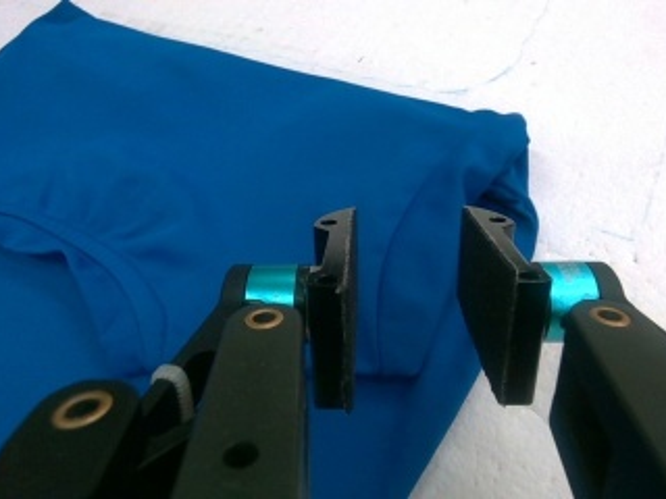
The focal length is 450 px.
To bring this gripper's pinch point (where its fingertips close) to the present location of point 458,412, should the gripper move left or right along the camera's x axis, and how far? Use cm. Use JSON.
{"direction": "right", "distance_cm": 2.0}

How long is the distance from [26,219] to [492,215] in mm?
201

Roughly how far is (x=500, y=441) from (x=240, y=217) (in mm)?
123

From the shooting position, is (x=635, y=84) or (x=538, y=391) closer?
(x=538, y=391)

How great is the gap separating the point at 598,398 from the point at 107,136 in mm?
241

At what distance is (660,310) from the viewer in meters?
0.133

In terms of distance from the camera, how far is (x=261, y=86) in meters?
0.227

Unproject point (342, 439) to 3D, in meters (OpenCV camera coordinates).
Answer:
(0.003, 0.054, 0.128)

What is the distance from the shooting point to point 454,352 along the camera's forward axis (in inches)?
5.23

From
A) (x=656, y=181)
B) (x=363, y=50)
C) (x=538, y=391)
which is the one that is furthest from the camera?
(x=363, y=50)

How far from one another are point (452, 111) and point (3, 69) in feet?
0.851

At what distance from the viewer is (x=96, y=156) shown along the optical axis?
0.225 meters

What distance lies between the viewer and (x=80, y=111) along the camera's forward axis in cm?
24.9

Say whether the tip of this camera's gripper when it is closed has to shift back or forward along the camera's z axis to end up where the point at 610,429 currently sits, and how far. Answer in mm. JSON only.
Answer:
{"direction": "back", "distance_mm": 58}

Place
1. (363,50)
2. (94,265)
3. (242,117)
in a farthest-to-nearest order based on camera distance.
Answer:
(363,50)
(242,117)
(94,265)

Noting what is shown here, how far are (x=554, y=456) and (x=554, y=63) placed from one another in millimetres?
176

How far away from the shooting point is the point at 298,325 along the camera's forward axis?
68 mm

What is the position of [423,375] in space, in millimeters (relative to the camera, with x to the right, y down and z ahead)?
(27, 38, 135)

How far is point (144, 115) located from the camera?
0.235 metres

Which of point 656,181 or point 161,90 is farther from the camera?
point 161,90

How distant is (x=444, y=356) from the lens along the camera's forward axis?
134 millimetres

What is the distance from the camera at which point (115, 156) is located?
0.222 m

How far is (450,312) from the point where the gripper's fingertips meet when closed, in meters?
0.036

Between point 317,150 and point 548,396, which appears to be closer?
point 548,396

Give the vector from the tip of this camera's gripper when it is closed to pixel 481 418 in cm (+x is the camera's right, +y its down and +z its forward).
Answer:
(2.6, 4.2, 1.5)

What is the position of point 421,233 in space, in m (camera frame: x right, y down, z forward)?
(0.030, -0.005, 0.153)

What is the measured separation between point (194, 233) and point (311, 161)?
0.183 ft
